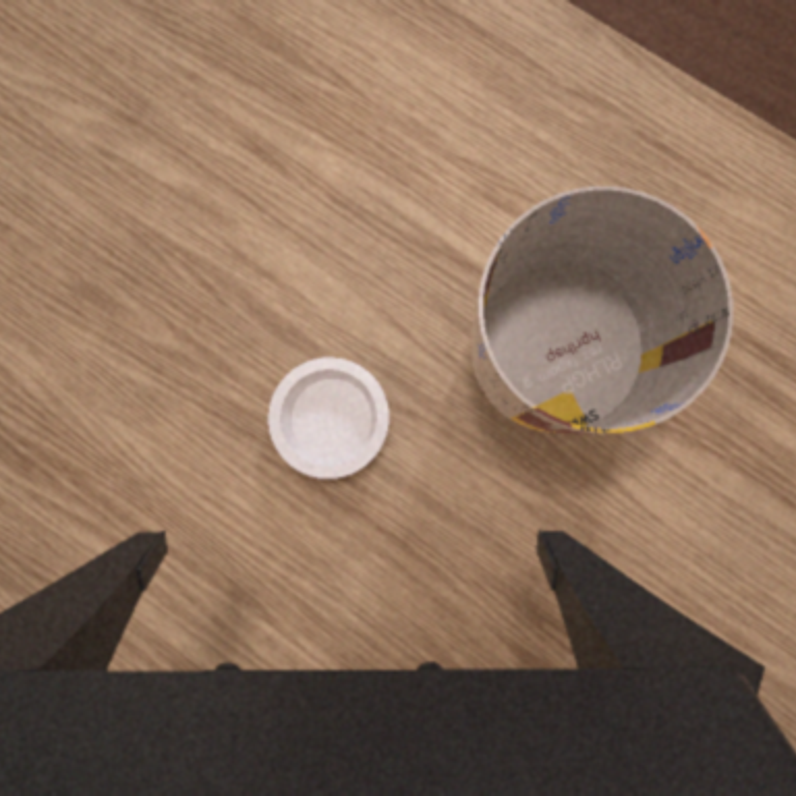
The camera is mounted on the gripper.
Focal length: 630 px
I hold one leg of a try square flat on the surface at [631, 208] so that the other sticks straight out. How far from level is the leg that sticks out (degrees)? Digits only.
1
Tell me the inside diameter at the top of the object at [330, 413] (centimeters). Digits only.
4.0
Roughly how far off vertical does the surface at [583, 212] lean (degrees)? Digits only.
1
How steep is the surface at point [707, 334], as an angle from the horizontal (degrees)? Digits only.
89
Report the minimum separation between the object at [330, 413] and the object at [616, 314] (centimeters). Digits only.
3.9
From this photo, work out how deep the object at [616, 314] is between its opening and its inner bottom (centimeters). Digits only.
6.9
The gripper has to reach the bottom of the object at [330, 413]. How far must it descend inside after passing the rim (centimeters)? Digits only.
0.9
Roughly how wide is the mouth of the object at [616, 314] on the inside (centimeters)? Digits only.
7.6
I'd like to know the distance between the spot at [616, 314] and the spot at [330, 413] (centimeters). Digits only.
12.9
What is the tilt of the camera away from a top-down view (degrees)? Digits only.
6
